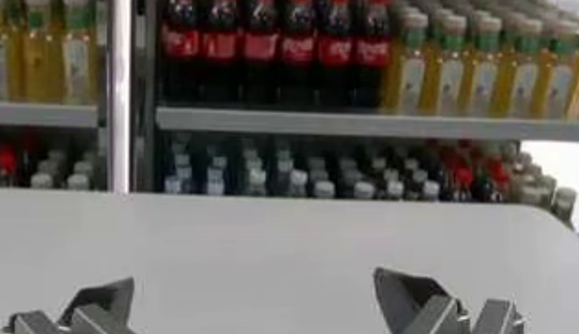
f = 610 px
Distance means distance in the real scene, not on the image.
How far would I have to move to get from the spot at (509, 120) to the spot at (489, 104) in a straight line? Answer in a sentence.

The distance of the spot at (509, 120) from the spot at (489, 104) is about 5.0 centimetres.

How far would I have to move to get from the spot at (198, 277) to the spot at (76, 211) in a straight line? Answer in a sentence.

The distance of the spot at (198, 277) from the spot at (76, 211) is about 15.4 centimetres.

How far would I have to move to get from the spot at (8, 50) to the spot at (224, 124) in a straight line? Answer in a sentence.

The distance of the spot at (8, 50) from the spot at (224, 124) is about 40.9 centimetres.

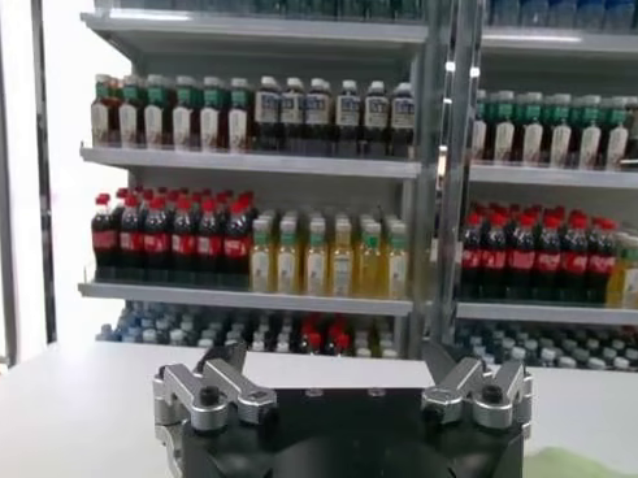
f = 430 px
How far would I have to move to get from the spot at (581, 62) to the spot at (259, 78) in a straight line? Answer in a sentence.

The distance of the spot at (581, 62) from the spot at (259, 78) is about 96.1 centimetres.

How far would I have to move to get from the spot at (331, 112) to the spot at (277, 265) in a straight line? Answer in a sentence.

The distance of the spot at (331, 112) from the spot at (277, 265) is about 42.9 centimetres.

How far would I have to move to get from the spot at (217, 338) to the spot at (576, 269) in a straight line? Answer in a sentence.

The distance of the spot at (217, 338) from the spot at (576, 269) is about 99.2 centimetres.

